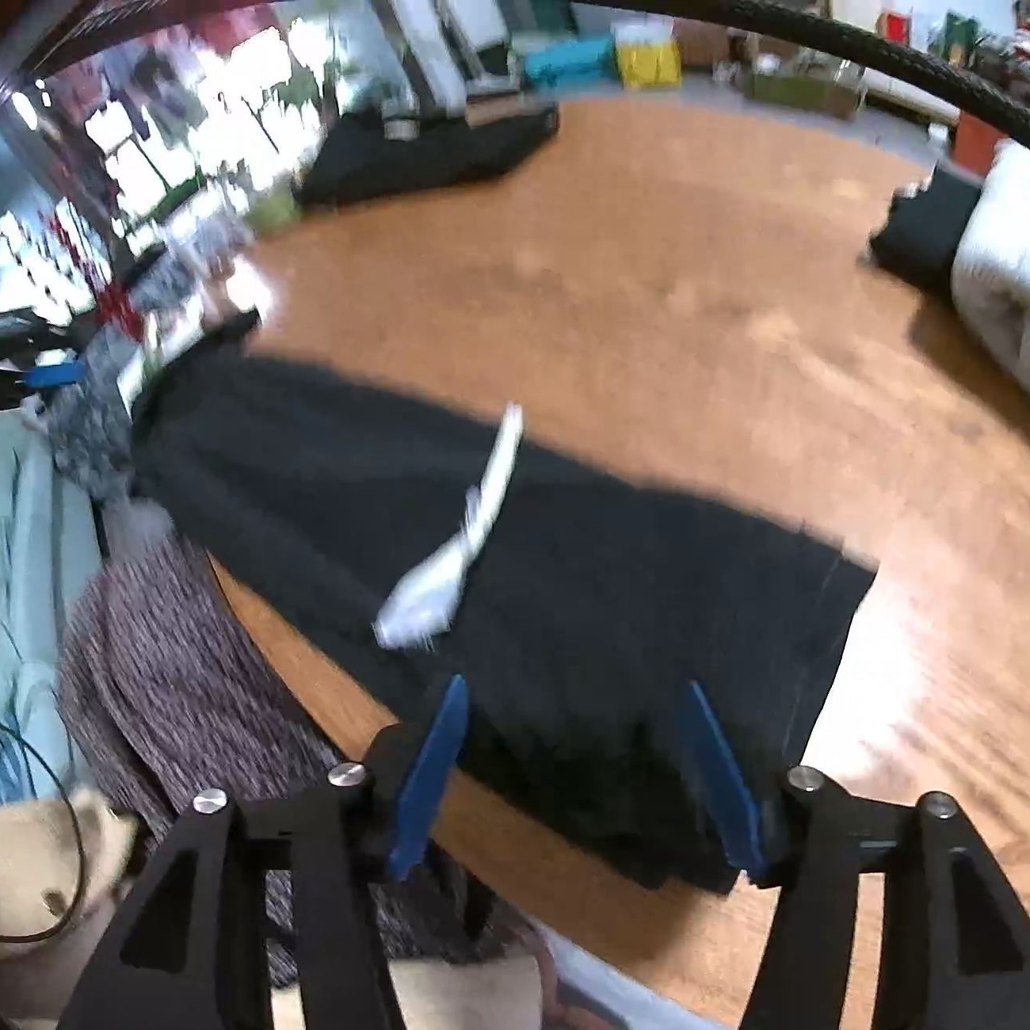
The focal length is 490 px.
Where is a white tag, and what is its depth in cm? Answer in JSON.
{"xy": [456, 547], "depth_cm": 21.3}
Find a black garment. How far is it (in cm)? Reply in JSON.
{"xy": [567, 571], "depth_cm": 20.1}
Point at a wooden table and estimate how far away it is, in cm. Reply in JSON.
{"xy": [646, 302], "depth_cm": 25.7}
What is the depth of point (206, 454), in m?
0.29
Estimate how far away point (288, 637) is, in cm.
22.8
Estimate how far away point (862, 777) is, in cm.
14.6
